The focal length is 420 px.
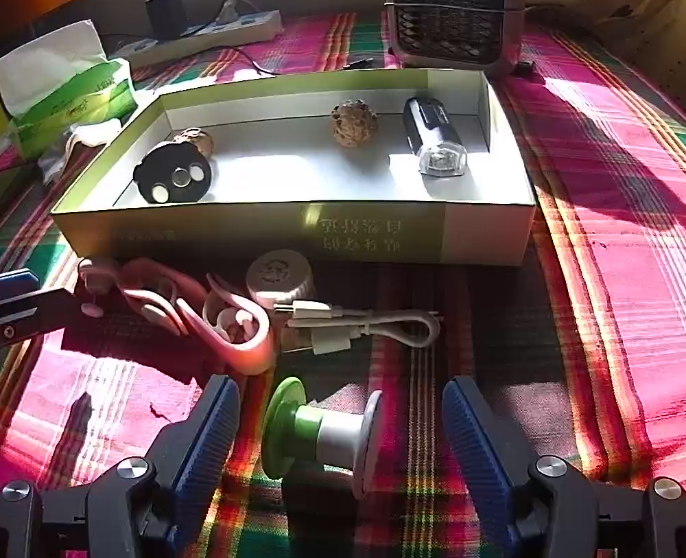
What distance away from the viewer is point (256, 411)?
0.484 ft

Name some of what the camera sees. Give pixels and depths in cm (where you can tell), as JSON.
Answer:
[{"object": "white cable", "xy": [360, 329]}, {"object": "small black flashlight", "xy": [433, 135], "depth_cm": 21.7}, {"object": "shallow green-sided cardboard box", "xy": [271, 228], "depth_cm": 17.7}, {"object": "green-and-white spool", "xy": [323, 438], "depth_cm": 11.5}, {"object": "black round gadget", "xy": [173, 178], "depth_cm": 21.5}, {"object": "round cap", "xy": [278, 276], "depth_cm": 16.6}]

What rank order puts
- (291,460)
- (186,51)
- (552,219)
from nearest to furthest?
1. (291,460)
2. (552,219)
3. (186,51)

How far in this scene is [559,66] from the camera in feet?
1.141

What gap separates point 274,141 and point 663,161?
0.276 m

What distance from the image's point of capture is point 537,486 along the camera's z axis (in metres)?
0.069

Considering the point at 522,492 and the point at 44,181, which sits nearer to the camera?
the point at 522,492

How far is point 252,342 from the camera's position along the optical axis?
14.7cm

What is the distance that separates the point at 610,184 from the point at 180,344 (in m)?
0.249

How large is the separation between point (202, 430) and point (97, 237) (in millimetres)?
155

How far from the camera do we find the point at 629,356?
5.58 inches

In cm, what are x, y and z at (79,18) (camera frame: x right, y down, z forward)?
(-47.0, -46.6, 54.0)

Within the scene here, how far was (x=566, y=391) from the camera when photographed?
0.137m

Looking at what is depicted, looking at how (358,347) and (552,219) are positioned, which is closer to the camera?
(358,347)

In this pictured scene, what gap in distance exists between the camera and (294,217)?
0.171m

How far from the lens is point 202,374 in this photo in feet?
0.524

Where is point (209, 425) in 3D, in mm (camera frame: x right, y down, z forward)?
(-31, 34, 91)

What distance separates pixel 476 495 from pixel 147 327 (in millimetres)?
155
